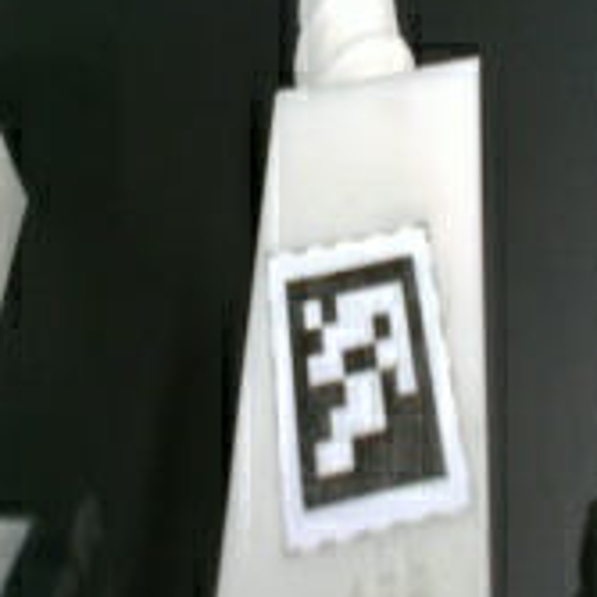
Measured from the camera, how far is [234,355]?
12.0 cm

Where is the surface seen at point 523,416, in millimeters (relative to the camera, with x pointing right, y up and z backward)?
(47, -14, -117)

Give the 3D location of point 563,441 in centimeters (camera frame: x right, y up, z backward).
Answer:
(5.4, -1.6, -11.5)

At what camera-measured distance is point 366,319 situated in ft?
0.27

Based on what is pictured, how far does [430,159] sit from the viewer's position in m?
0.09

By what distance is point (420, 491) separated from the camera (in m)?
0.07

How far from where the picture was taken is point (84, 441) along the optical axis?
11.5 cm

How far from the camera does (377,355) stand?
0.08 meters

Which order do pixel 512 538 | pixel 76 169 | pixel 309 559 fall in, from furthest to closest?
pixel 76 169 → pixel 512 538 → pixel 309 559

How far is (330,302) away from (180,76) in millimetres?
73

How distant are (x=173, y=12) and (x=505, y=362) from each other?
0.311 ft

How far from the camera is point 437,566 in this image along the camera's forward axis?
0.238ft

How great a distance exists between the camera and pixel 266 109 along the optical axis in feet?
0.45

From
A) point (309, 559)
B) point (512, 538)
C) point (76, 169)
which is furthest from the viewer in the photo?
point (76, 169)

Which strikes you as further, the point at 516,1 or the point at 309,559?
the point at 516,1

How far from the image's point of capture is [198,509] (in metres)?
0.11

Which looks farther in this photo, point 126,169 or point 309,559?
point 126,169

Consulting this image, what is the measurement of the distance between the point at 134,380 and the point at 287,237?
0.155ft

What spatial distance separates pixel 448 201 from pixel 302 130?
2.5 cm

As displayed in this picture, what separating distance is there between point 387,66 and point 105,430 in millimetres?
69

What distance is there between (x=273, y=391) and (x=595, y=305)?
0.08 metres

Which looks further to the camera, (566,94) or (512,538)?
(566,94)

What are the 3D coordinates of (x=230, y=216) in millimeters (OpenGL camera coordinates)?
(-16, 11, -129)
